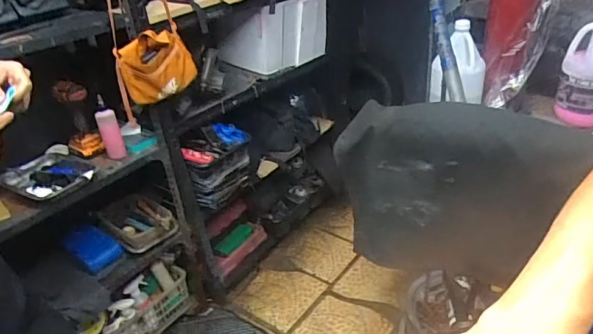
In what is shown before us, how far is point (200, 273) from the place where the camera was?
1.759 meters

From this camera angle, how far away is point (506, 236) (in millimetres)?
784

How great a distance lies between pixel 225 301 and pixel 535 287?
1640 mm

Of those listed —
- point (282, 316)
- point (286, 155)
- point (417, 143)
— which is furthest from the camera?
point (286, 155)

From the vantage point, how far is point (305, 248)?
6.838 ft

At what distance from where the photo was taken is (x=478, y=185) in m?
0.756

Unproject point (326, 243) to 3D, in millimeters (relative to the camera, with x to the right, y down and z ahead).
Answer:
(136, 353, 2109)

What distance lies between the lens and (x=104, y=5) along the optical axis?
1.267 m

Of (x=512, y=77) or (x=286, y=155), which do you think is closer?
(x=512, y=77)

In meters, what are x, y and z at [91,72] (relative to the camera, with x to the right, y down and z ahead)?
(-0.598, -0.276, 1.330)

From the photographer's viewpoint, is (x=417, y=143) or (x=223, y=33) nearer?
(x=417, y=143)

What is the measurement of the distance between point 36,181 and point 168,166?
1.233ft

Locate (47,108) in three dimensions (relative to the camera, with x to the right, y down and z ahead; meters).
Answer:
(-0.733, -0.173, 1.343)

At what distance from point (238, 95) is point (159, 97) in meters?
0.428

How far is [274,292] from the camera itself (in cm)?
188.8

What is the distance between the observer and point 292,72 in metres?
1.861

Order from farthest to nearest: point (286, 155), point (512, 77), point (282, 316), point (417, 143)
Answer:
1. point (286, 155)
2. point (282, 316)
3. point (512, 77)
4. point (417, 143)

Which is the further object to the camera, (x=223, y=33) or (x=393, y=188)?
(x=223, y=33)

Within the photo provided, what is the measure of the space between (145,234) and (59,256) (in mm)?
270

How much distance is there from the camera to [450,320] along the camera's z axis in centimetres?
131.9

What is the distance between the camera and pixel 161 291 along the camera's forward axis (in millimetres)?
1654

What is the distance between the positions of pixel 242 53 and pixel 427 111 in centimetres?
104.2

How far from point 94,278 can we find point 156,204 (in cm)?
30.9
